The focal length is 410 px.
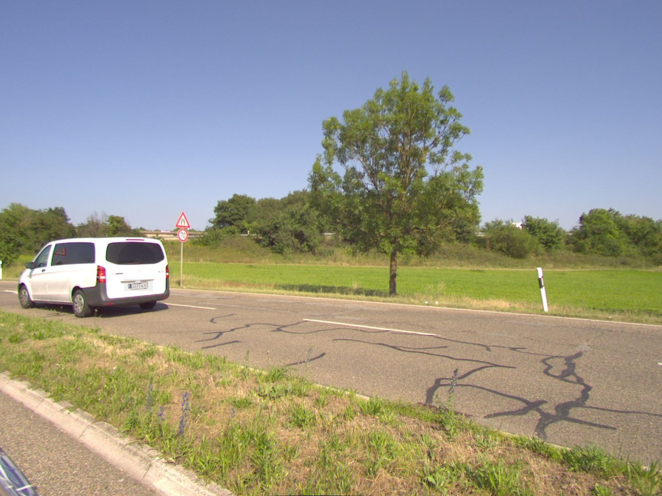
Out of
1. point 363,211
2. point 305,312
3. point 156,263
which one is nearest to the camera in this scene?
point 156,263

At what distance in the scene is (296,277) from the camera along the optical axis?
3134 cm

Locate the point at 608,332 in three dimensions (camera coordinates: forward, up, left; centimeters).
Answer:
(733, -143, -480)

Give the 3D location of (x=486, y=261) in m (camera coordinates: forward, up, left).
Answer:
(56.72, -1.80, -21.07)

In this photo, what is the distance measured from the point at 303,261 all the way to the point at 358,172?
42220 mm

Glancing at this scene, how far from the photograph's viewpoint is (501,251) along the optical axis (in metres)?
62.6

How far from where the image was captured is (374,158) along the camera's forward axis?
1509 cm

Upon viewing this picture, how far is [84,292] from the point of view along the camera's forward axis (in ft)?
30.1

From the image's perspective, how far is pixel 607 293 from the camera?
2246 centimetres

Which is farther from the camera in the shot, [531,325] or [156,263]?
[156,263]

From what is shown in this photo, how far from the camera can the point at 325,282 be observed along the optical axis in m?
25.9

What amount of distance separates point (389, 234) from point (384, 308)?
341 centimetres

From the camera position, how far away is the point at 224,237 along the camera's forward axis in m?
66.6

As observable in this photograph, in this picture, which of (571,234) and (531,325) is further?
(571,234)

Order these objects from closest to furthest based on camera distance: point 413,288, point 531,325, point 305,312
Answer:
point 531,325 → point 305,312 → point 413,288

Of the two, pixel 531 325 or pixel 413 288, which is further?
pixel 413 288

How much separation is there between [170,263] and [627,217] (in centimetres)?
9002

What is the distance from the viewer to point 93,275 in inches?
352

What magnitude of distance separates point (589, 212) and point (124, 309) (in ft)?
271

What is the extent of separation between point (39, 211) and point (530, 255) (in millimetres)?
83613

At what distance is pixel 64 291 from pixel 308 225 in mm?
50048

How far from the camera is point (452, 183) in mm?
12096

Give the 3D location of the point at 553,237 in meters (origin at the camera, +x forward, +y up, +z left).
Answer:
(66.35, 1.61, -35.10)
